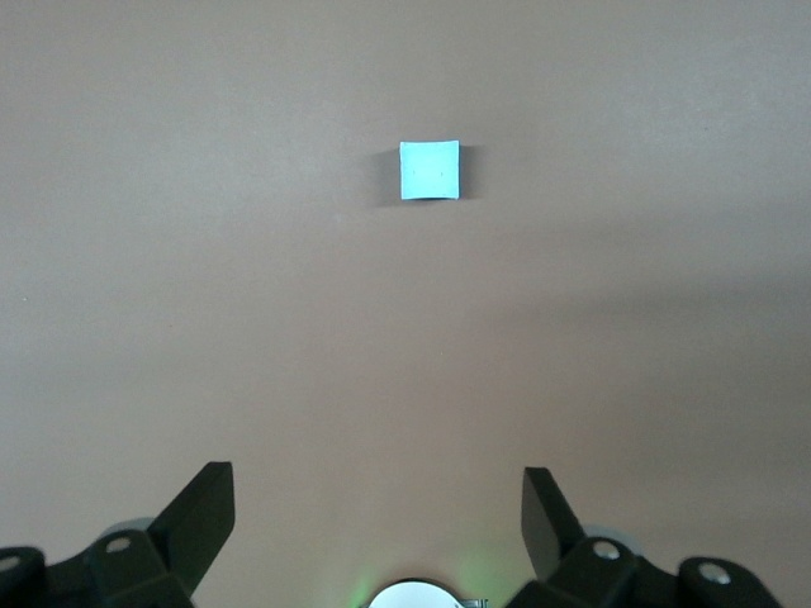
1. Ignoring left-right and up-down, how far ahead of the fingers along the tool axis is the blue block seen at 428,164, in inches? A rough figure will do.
about 14 in
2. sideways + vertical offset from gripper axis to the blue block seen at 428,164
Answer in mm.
30 mm to the right, 182 mm up
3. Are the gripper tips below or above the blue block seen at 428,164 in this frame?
below
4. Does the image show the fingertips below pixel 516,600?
no
